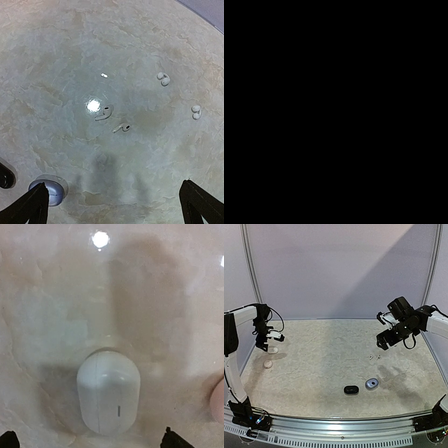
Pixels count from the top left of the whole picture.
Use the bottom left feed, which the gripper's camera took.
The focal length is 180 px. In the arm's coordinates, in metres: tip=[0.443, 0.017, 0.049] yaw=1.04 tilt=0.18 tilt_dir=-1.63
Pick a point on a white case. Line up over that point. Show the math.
White case: pixel (108, 392)
Going straight down, the gripper lands at: (96, 408)
Offset right in the image ≈ 0.006 m
Offset up in the image ≈ 0.015 m
Image right, in the arm's axes = (cos(yaw), sin(yaw)) = (cos(1.04), sin(1.04)) = (0.506, 0.862)
Image up, in the arm's axes = (-sin(yaw), cos(yaw)) = (-0.862, 0.506)
Move = offset right * image right + offset up * image up = 0.006 * (0.506, 0.862) + 0.015 * (-0.862, 0.506) = (-0.010, 0.013) m
Goal = tip + move = (0.443, 0.017) + (-0.010, 0.013) = (0.433, 0.030) m
Distance to move = sqrt((-0.010)^2 + 0.013^2) = 0.016 m
Lined up before the move (within 0.02 m)? 0.016 < 0.02, so yes
